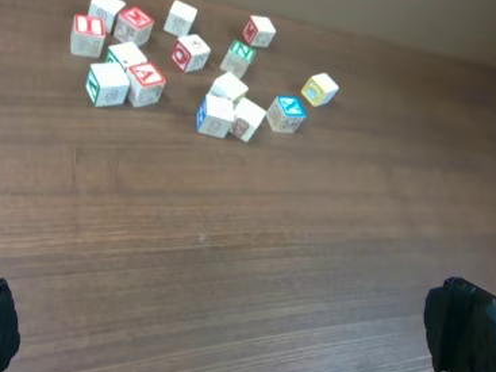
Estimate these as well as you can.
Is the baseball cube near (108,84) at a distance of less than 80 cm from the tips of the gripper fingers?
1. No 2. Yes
2.
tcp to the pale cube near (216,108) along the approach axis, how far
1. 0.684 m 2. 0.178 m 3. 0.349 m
3.
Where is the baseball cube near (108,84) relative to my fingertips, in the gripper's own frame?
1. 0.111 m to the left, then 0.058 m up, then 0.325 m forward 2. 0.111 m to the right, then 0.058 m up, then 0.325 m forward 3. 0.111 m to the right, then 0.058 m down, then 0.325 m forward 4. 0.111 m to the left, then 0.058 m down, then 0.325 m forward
4.
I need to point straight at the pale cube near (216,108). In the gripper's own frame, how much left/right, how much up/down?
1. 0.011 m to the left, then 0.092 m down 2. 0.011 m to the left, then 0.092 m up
1.
